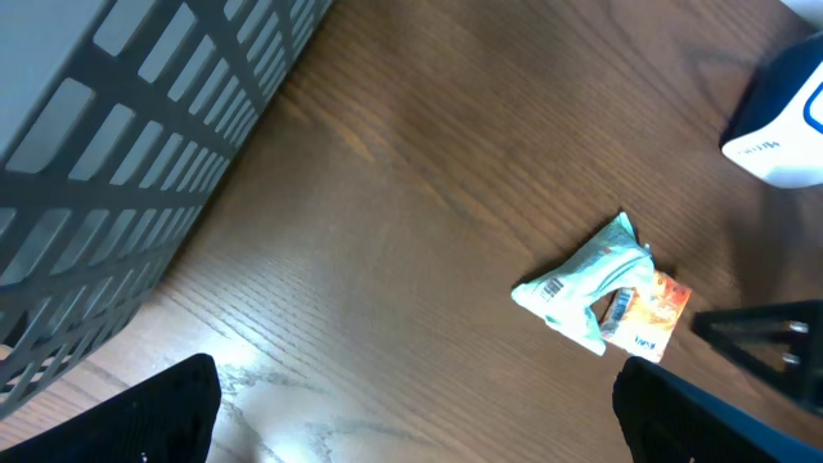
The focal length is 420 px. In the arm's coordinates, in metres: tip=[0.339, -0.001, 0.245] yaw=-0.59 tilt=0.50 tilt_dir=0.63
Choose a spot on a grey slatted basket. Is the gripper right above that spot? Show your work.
Grey slatted basket: pixel (116, 158)
Spot straight below the gripper: (355, 275)
Offset right in the image ≈ -0.092 m
Offset up in the image ≈ 0.058 m
Image right, in the arm's axes = (cos(yaw), sin(yaw)) = (cos(-0.59), sin(-0.59)) = (0.831, -0.556)
Image up, in the arm's axes = (-sin(yaw), cos(yaw)) = (0.556, 0.831)
Move = offset right × image right + offset up × image up = -0.092 × (0.831, -0.556) + 0.058 × (0.556, 0.831) = (-0.044, 0.099) m
Goal = tip + move = (0.339, -0.001) + (-0.044, 0.099) = (0.295, 0.098) m
Length of the move = √((-0.044)² + 0.099²) = 0.108 m
Lined up (within 0.02 m)? 0.108 ≥ 0.02, so no
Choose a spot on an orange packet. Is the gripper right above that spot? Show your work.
Orange packet: pixel (641, 317)
Spot straight below the gripper: (355, 275)
Offset right in the image ≈ 0.243 m
Offset up in the image ≈ -0.034 m
Image right, in the arm's axes = (cos(yaw), sin(yaw)) = (cos(-0.59), sin(-0.59)) = (0.831, -0.556)
Image up, in the arm's axes = (-sin(yaw), cos(yaw)) = (0.556, 0.831)
Move = offset right × image right + offset up × image up = 0.243 × (0.831, -0.556) + (-0.034) × (0.556, 0.831) = (0.183, -0.163) m
Goal = tip + move = (0.339, -0.001) + (0.183, -0.163) = (0.522, -0.164) m
Length of the move = √(0.183² + (-0.163)²) = 0.245 m
Lined up (within 0.02 m)? 0.245 ≥ 0.02, so no
